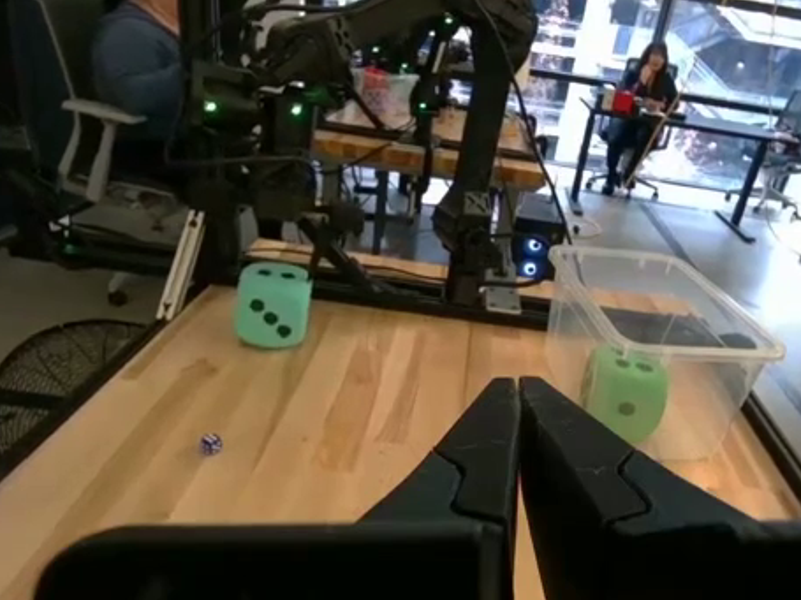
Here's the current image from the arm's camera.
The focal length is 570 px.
breadth of the teal die at (x=275, y=285): 8.2 centimetres
depth reading for the teal die at (x=275, y=285): 67.6 centimetres
